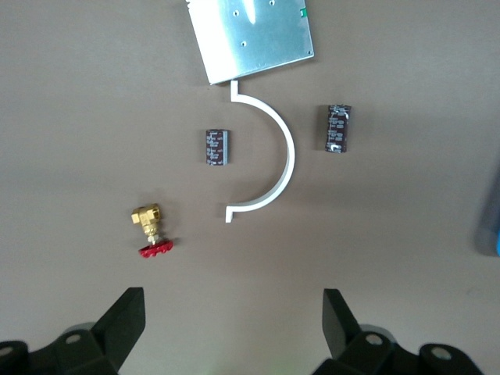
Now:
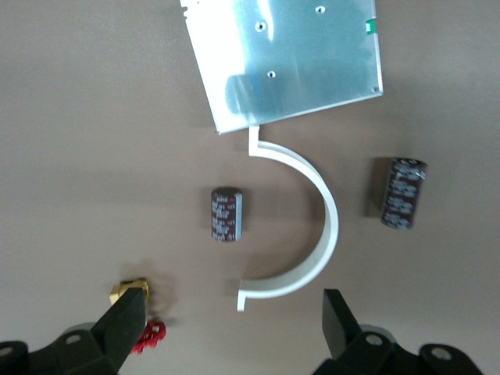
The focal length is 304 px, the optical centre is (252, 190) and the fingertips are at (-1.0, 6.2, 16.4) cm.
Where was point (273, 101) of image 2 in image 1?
[245, 62]
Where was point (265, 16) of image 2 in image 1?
[238, 7]
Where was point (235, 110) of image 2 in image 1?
[221, 68]
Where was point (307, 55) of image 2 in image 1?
[265, 31]
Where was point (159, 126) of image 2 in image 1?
[169, 86]
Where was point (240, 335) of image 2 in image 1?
[228, 251]
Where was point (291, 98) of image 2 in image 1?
[257, 59]
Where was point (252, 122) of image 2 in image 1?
[233, 76]
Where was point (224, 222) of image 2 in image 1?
[215, 150]
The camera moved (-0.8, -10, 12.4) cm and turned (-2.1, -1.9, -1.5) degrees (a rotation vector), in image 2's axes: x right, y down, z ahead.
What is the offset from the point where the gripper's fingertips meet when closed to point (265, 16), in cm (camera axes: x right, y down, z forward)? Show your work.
Same point in image 1: (238, 7)
Lens distortion: small, but the shift is too small to rely on once the turn is undone
Estimated depth ≈ 20.9 cm
Right of the camera = (x - centre x) · depth / focal length = (265 - 252) · 20.9 / 304 = 0.9 cm
Down from the camera = (y - centre y) · depth / focal length = (16 - 190) · 20.9 / 304 = -12.0 cm
From the fingertips = (right, down, depth) - fingertips = (0.9, -12.0, 20.9) - (-1.0, 6.2, 16.4) = (1.9, -18.2, 4.5) cm
Is that point where the fingertips would close? no
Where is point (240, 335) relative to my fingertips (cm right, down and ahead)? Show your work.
Same point in image 1: (228, 251)
Lens distortion: small
With the camera's turn undone = (228, 251) rotated by (2.1, 1.9, 1.5) degrees = (237, 239)
Disparity in y = 239 - 335 = -96 px
Pixels from centre = 239 - 190 = 49 px
Depth = (focal length · move down - pixels from centre · move ahead) / disparity = (304 · (-10) - 49 · 12.4) / (-96) = (-3040 - 607.6) / (-96) = -3647.6 / (-96) = 38.0 cm
Right of the camera = (x - centre x) · depth / focal length = (240 - 252) · 38.0 / 304 = -1.5 cm
Down from the camera = (y - centre y) · depth / focal length = (335 - 190) · 38.0 / 304 = 18.1 cm
From the fingertips = (right, down, depth) - fingertips = (-1.5, 18.1, 38.0) - (-1.0, 6.2, 16.4) = (-0.5, 11.9, 21.6) cm
Is that point where the fingertips would close? no
